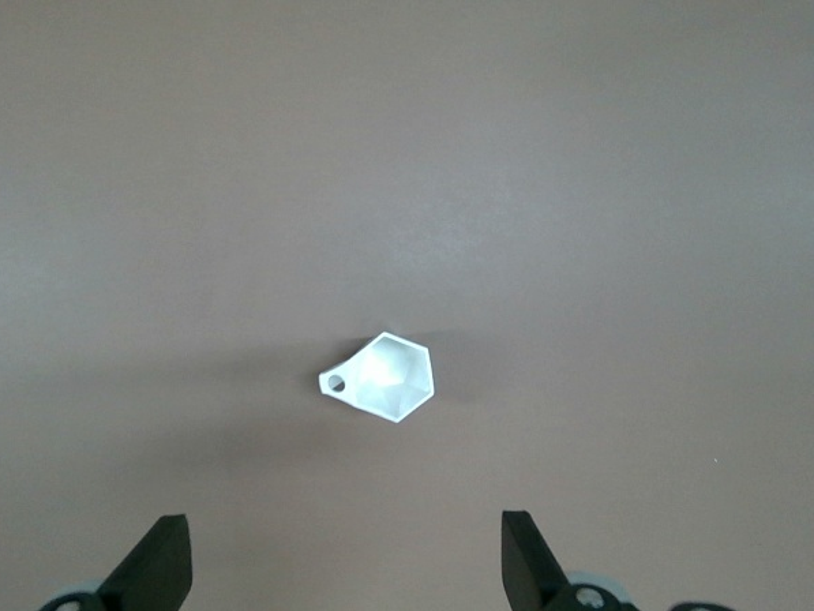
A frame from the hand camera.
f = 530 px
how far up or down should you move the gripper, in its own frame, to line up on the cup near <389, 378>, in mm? 45mm down.
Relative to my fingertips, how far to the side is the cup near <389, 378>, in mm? 24mm to the right.
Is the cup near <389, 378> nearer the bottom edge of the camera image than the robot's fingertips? No.
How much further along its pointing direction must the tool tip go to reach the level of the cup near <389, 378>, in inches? 16.8in.
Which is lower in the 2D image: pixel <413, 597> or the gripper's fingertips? Pixel <413, 597>.
